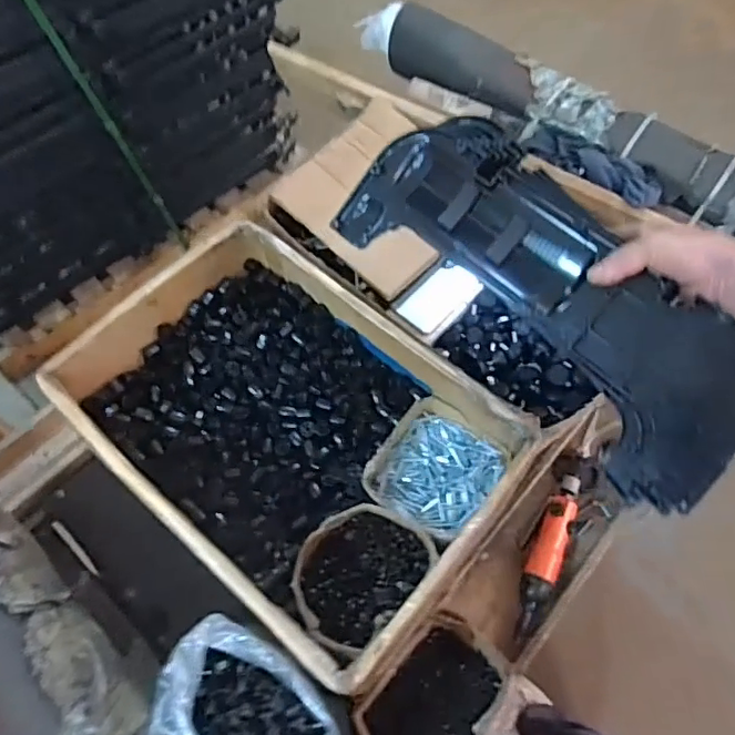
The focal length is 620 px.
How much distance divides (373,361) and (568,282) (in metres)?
0.346

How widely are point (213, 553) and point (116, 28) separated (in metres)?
1.141

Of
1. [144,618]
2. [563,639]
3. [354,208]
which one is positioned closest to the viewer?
[354,208]

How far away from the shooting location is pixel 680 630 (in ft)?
4.472

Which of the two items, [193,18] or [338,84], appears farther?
[193,18]

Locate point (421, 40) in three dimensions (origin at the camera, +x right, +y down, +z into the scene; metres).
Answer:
(0.101, -0.594, 1.062)

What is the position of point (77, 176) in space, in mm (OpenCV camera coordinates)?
(-730, -492, 1567)

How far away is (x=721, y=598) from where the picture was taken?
1.292 m

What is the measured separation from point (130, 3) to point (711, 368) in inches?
52.57

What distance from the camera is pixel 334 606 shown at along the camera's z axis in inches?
30.33

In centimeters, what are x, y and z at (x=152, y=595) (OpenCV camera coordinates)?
(-30.8, 32.5, 95.3)

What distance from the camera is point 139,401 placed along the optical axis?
2.866 ft

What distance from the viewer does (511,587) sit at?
84.5 centimetres

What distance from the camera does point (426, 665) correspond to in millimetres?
771

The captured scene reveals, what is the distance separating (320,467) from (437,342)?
0.803ft

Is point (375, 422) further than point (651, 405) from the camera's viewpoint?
Yes

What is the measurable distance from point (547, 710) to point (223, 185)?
5.114 feet

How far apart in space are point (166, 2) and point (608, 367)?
4.410 ft

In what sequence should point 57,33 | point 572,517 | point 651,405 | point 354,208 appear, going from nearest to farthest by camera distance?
point 651,405 → point 354,208 → point 572,517 → point 57,33

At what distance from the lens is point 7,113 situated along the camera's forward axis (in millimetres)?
1221

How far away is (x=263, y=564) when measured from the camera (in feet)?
2.692

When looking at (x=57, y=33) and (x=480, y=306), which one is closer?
(x=480, y=306)

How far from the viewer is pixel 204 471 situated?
2.795 ft
